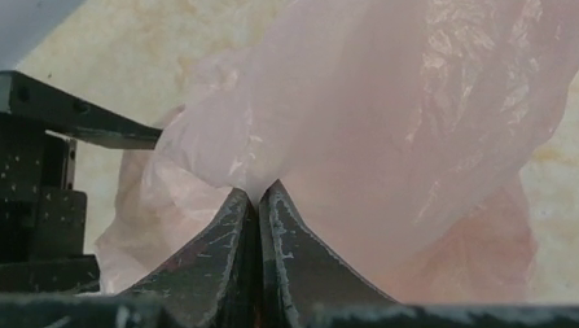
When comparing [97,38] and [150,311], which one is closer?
[150,311]

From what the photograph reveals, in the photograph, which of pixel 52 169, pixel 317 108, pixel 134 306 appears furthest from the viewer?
pixel 52 169

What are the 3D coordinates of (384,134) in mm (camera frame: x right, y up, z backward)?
(32, 10, -192)

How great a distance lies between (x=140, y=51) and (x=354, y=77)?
1.895 ft

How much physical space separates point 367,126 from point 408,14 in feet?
0.133

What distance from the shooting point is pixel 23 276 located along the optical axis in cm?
26.1

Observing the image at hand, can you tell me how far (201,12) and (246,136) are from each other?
1.865ft

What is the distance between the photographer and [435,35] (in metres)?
0.189

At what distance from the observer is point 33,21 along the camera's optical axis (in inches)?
31.22

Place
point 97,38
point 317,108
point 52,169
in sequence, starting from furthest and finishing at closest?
point 97,38, point 52,169, point 317,108

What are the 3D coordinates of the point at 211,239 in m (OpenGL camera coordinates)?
(-0.014, -0.013, -0.101)

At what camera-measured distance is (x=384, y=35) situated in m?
0.186

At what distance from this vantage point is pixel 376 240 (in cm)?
19.7

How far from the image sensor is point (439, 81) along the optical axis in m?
0.191

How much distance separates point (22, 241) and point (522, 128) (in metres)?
0.243

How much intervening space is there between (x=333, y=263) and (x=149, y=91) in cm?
63.2

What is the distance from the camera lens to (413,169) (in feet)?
0.640

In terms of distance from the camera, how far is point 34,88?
0.268 metres

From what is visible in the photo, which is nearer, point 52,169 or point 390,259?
point 390,259

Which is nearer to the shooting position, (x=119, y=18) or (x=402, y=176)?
(x=402, y=176)

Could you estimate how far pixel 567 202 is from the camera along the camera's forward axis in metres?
0.534

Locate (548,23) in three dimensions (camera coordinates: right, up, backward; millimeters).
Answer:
(87, 47, -186)
